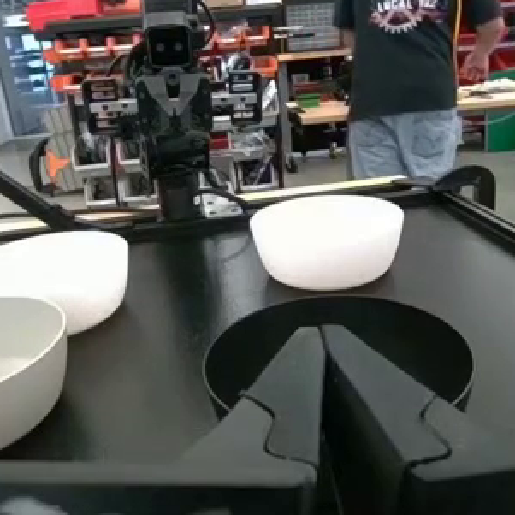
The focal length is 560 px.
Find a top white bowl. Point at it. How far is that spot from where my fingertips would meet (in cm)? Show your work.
Where the fingertips would meet: pixel (318, 348), depth ≈ 10.9 cm
Top white bowl: pixel (336, 254), depth ≈ 53.3 cm
Ahead = object depth - fingertip depth = 53.3 - 10.9 = 42.4 cm
Right of the fingertips ≈ 5.8 cm
Down from the fingertips ≈ -1.9 cm
Straight-line distance = √(ahead² + right² + down²) = √(42.4² + 5.8² + (-1.9)²) = 42.8 cm
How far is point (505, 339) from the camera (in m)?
0.439
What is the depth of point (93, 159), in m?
2.303
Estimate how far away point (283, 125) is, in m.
2.456
